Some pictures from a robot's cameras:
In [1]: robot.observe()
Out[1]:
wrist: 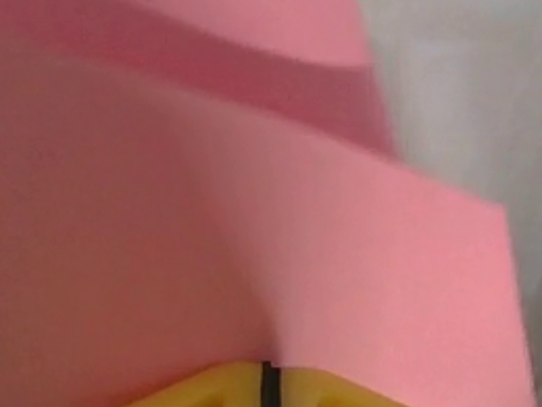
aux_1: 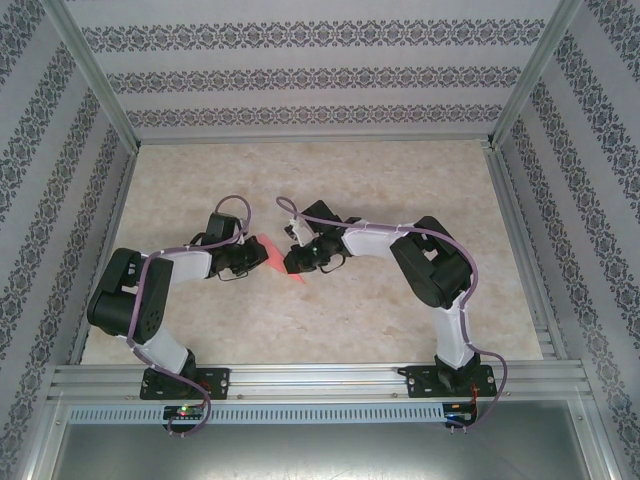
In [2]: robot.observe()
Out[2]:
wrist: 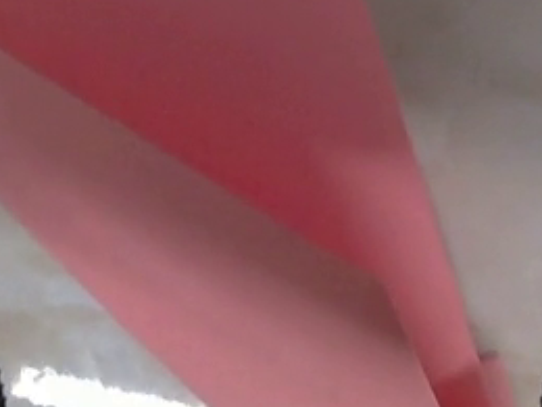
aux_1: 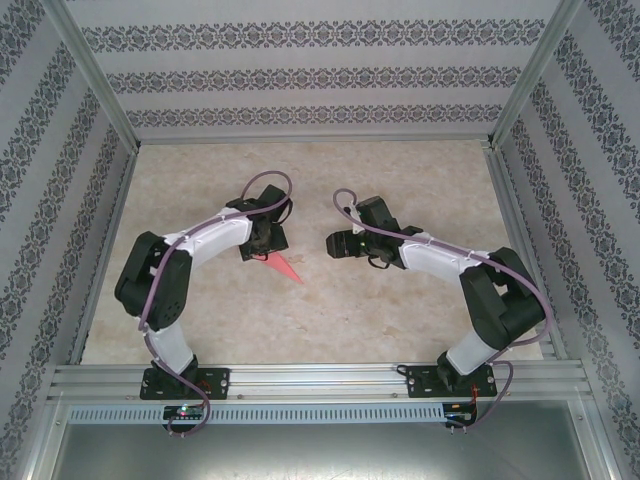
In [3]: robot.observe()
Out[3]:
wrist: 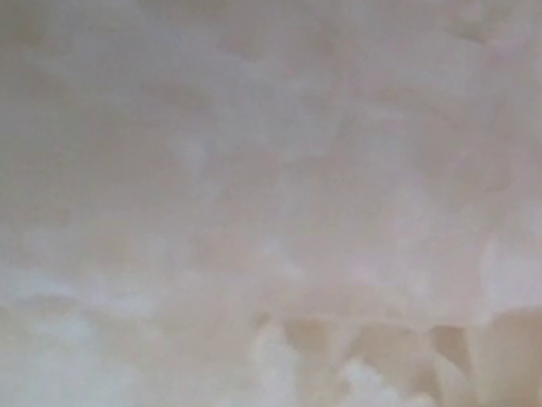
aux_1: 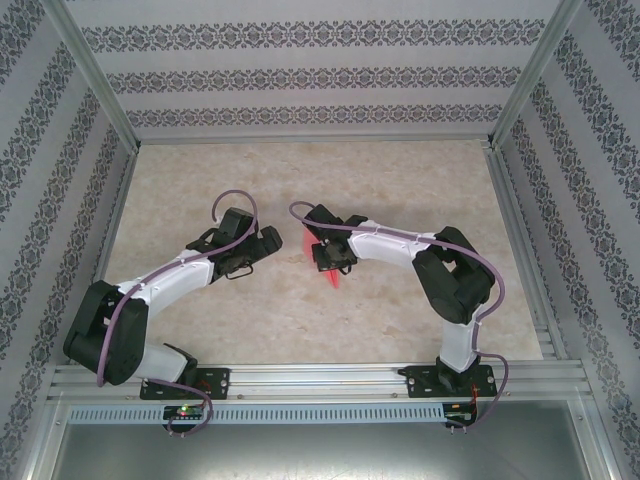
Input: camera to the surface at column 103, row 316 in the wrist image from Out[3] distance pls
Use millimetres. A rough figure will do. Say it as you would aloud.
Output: one hundred fifty-four millimetres
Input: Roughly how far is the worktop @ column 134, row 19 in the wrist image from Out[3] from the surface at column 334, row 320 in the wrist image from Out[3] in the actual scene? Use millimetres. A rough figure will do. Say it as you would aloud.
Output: seventy-four millimetres
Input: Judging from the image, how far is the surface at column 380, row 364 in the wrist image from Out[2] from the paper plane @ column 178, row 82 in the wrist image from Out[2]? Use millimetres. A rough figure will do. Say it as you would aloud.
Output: fifty-seven millimetres
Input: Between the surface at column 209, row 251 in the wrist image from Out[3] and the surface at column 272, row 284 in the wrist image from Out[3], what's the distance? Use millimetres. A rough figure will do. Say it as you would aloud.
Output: fifteen millimetres
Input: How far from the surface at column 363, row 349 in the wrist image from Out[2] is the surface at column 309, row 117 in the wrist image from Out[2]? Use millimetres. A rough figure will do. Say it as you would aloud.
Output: forty millimetres
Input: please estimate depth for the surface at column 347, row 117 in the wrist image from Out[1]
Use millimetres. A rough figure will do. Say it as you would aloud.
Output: one hundred millimetres
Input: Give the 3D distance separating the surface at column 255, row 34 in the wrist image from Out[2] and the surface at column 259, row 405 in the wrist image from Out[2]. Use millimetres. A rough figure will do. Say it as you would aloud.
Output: sixty-two millimetres
